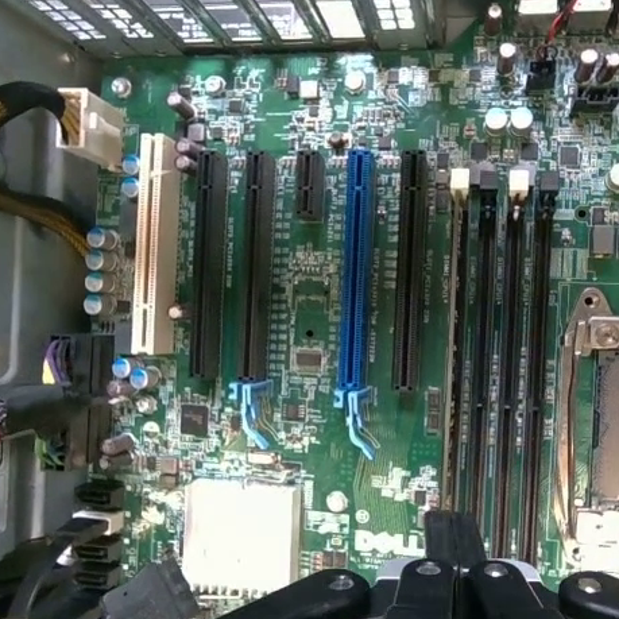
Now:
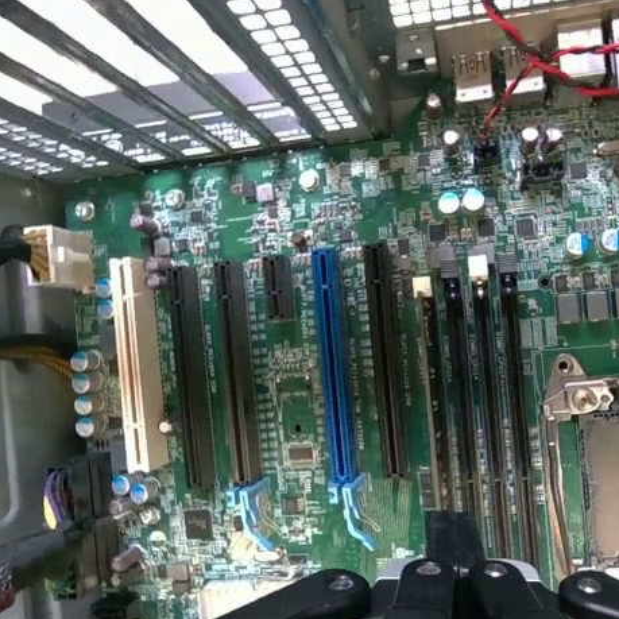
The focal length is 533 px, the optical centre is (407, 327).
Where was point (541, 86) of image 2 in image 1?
[608, 7]
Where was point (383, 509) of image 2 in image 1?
[385, 426]
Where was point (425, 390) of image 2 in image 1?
[448, 304]
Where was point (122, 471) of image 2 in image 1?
[124, 354]
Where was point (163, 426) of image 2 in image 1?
[173, 312]
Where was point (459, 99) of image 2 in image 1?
[521, 11]
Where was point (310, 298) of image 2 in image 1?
[340, 202]
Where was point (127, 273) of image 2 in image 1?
[158, 149]
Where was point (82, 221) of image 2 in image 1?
[117, 98]
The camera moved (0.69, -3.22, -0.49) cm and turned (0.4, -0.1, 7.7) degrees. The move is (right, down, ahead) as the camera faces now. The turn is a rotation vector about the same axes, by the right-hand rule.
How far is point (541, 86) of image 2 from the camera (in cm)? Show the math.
In image 1: (608, 7)
Lens distortion: small
With the camera's turn undone = (608, 7) rotated by (-0.4, 0.1, -7.7) degrees = (564, -12)
Parallax in y = -12 - 86 = -98 px
Pixels from centre = -12 - 327 = -339 px
Depth = (focal length * move down - pixels from centre * move ahead) / parallax = (533 * (-3.22) - (-339) * (-0.49)) / (-98) = (-1716.26 - 166.11) / (-98) = -1882.37 / (-98) = 19.2 cm
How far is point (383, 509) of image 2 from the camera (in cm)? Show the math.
In image 1: (385, 426)
Lens distortion: small
With the camera's turn undone = (385, 426) rotated by (-0.4, 0.1, -7.7) degrees = (400, 432)
Parallax in y = 432 - 509 = -77 px
Pixels from centre = 432 - 327 = 105 px
Depth = (focal length * move down - pixels from centre * move ahead) / parallax = (533 * (-3.22) - 105 * (-0.49)) / (-77) = (-1716.26 - (-51.45)) / (-77) = -1664.81 / (-77) = 21.6 cm
